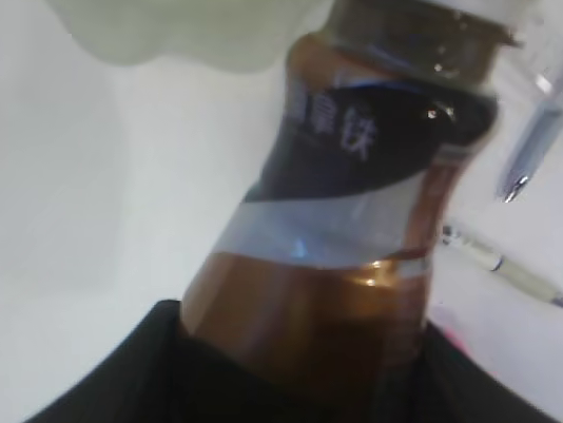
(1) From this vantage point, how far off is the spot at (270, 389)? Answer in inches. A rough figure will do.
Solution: 3 in
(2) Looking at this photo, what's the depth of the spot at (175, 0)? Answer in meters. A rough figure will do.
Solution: 0.30 m
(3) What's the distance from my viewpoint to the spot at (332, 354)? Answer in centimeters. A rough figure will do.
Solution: 9 cm
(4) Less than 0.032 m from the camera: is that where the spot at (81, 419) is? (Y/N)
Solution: N
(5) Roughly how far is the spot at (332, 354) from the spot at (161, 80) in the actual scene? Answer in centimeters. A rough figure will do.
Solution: 25 cm
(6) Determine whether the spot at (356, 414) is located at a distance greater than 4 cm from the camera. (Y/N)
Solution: Y
